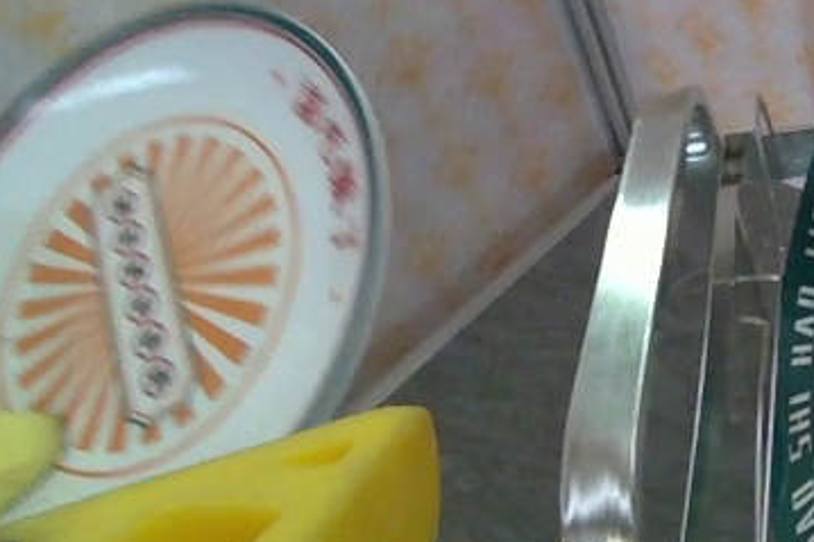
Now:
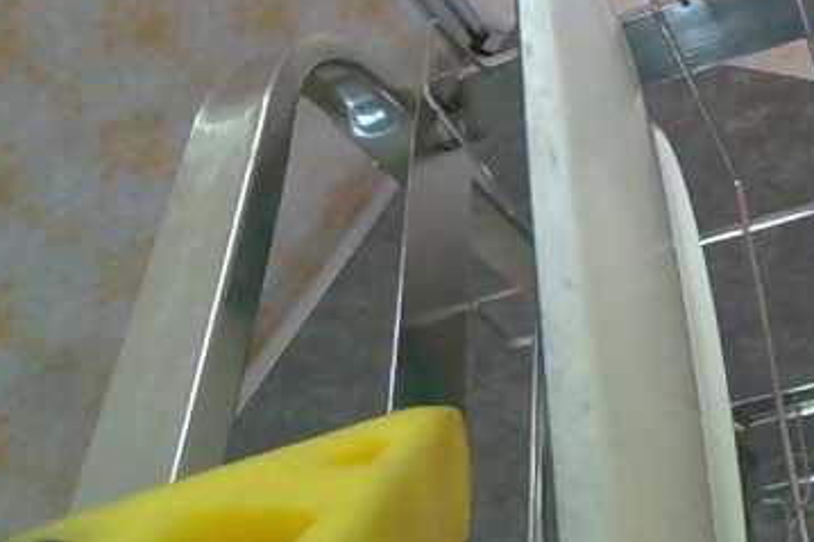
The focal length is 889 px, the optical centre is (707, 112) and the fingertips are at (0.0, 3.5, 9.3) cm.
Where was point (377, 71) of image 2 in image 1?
[711, 117]
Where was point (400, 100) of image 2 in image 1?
[715, 141]
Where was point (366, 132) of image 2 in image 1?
[691, 156]
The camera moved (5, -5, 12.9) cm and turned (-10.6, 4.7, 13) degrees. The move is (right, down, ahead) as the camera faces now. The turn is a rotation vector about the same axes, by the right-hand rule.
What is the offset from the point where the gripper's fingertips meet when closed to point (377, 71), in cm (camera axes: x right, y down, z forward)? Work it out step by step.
Match in image 1: (711, 117)
Lens distortion: small
Corrected for the turn = (711, 117) rotated by (10.6, -4.7, -13) degrees = (620, -41)
Disparity in x = 620 - 377 = 243 px
Pixels from centre = 620 - 707 = -87 px
Depth = (focal length · move right - pixels from centre · move ahead) / disparity = (889 · 5 - (-87) · 12.9) / 243 = (4445 - (-1122.3)) / 243 = 5567.3 / 243 = 22.9 cm
Right of the camera = (x - centre x) · depth / focal length = (377 - 707) · 22.9 / 889 = -8.5 cm
Down from the camera = (y - centre y) · depth / focal length = (71 - 112) · 22.9 / 889 = -1.1 cm
Offset = (right, down, depth) - fingertips = (-8.5, -1.1, 22.9) - (0.0, 3.5, 9.3) = (-8.5, -4.6, 13.6) cm
Would closing now pinch that exact spot? no
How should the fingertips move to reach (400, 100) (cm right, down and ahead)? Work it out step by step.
Match in image 1: (715, 141)
Lens distortion: small
Corrected for the turn = (715, 141) rotated by (10.6, -4.7, -13) degrees = (630, -18)
Disparity in x = 630 - 400 = 230 px
Pixels from centre = 630 - 707 = -77 px
Depth = (focal length · move right - pixels from centre · move ahead) / disparity = (889 · 5 - (-77) · 12.9) / 230 = (4445 - (-993.3)) / 230 = 5438.3 / 230 = 23.6 cm
Right of the camera = (x - centre x) · depth / focal length = (400 - 707) · 23.6 / 889 = -8.1 cm
Down from the camera = (y - centre y) · depth / focal length = (100 - 112) · 23.6 / 889 = -0.3 cm
Offset = (right, down, depth) - fingertips = (-8.1, -0.3, 23.6) - (0.0, 3.5, 9.3) = (-8.1, -3.8, 14.3) cm
Would closing now pinch that exact spot? no
